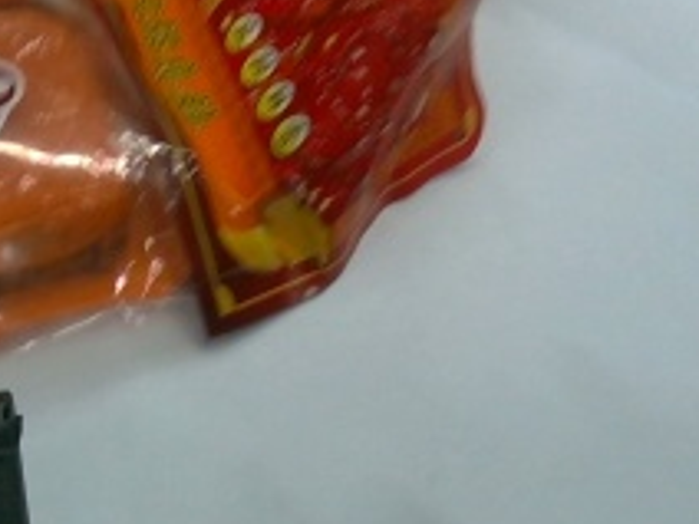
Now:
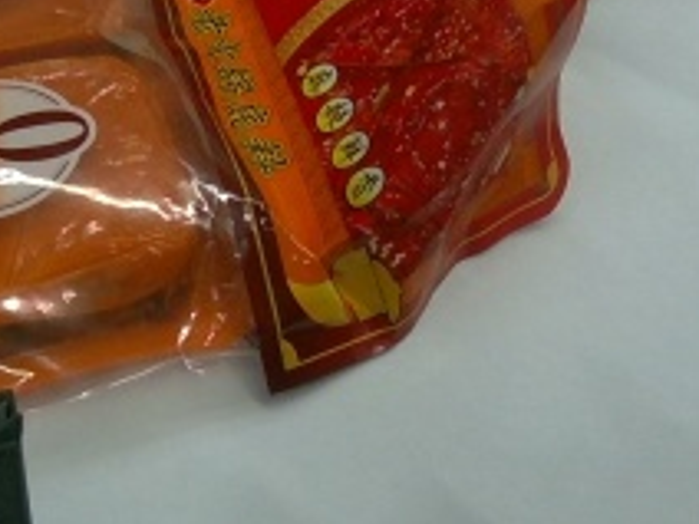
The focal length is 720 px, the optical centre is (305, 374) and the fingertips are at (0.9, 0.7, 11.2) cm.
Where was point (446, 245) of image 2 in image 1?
[372, 190]
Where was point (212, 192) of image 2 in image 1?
[144, 144]
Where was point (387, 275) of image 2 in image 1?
[316, 220]
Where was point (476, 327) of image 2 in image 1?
[404, 268]
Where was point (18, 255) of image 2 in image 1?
out of view
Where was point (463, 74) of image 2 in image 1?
[380, 22]
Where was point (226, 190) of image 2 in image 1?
[158, 142]
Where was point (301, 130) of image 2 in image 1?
[228, 81]
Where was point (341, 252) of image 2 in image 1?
[270, 199]
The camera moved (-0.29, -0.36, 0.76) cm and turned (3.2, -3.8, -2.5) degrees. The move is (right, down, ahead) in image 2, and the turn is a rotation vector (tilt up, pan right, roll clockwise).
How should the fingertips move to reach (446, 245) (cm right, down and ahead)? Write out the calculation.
In image 1: (372, 190)
Lens distortion: small
With the camera's turn undone = (372, 190) rotated by (-3.2, 3.8, 2.5) degrees = (426, 235)
Disparity in x = 426 - 446 = -20 px
Pixels from centre = 426 - 305 = 121 px
Depth = (focal length * move right - pixels from centre * move ahead) / disparity = (720 * (-0.29) - 121 * 0.76) / (-20) = (-208.8 - 91.96) / (-20) = -300.76 / (-20) = 15.0 cm
Right of the camera = (x - centre x) * depth / focal length = (446 - 305) * 15.0 / 720 = 2.9 cm
Down from the camera = (y - centre y) * depth / focal length = (245 - 374) * 15.0 / 720 = -2.7 cm
Offset = (right, down, depth) - fingertips = (2.9, -2.7, 15.0) - (0.9, 0.7, 11.2) = (2.0, -3.4, 3.8) cm
Between the fingers? no
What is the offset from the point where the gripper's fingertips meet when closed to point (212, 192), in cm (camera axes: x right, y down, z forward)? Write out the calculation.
In image 1: (144, 144)
Lens distortion: small
With the camera's turn undone = (144, 144) rotated by (-3.2, 3.8, 2.5) degrees = (205, 184)
Disparity in y = 184 - 192 = -8 px, too small to triangulate
Depth by eye: about 14.2 cm
Right of the camera = (x - centre x) * depth / focal length = (212 - 305) * 14.2 / 720 = -1.8 cm
Down from the camera = (y - centre y) * depth / focal length = (192 - 374) * 14.2 / 720 = -3.6 cm
Offset = (right, down, depth) - fingertips = (-1.8, -3.6, 14.2) - (0.9, 0.7, 11.2) = (-2.7, -4.3, 3.0) cm
Between the fingers? no
